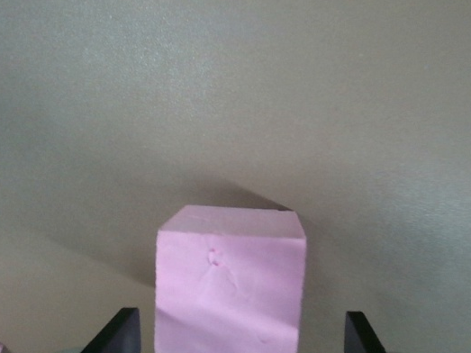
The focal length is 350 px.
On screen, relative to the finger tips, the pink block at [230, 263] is higher.
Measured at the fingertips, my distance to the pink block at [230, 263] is 3.8 centimetres.
